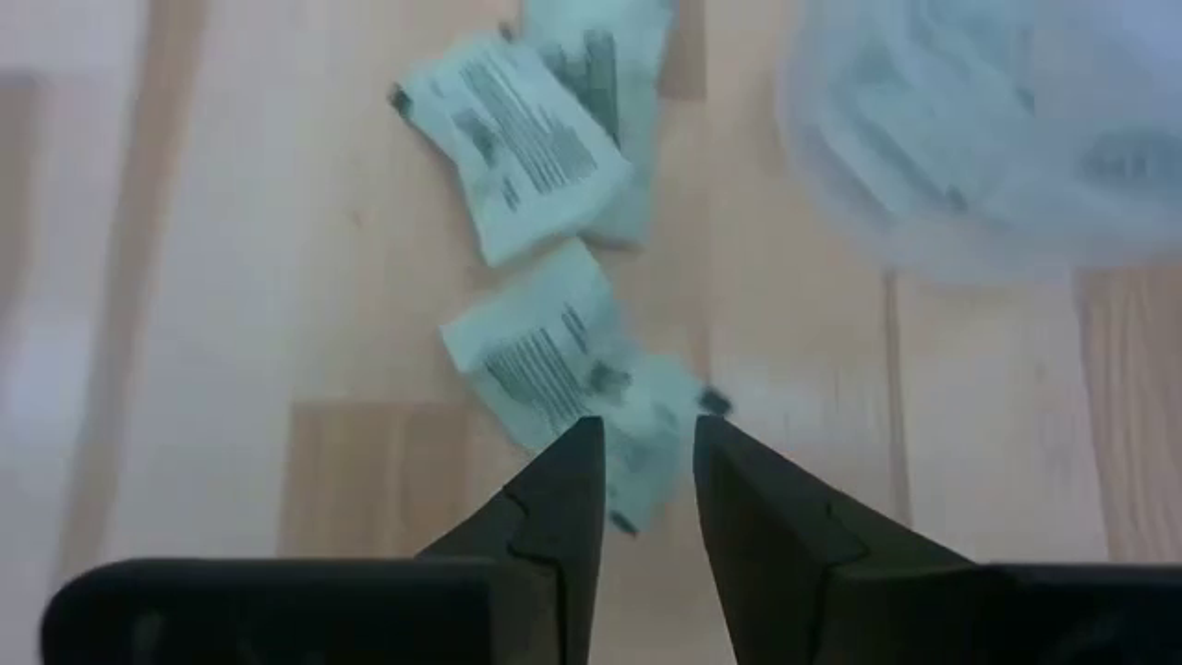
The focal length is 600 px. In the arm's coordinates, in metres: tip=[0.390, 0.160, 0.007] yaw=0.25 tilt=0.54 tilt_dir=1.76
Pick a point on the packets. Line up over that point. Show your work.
Packets: at (536, 342)
Spot straight below the gripper: (640, 436)
Offset right in the picture ≈ -0.023 m
Offset up in the picture ≈ 0.019 m
Picture right, in the arm's axes = (cos(yaw), sin(yaw)) = (cos(0.25), sin(0.25)) = (0.969, 0.247)
Picture up, in the arm's axes = (-sin(yaw), cos(yaw)) = (-0.247, 0.969)
Move = offset right × picture right + offset up × picture up = -0.023 × (0.969, 0.247) + 0.019 × (-0.247, 0.969) = (-0.027, 0.013) m
Goal = tip + move = (0.390, 0.160) + (-0.027, 0.013) = (0.363, 0.173) m
Distance to move = √((-0.027)² + 0.013²) = 0.030 m
Lined up already (within 0.02 m)? 0.030 ≥ 0.02, so no
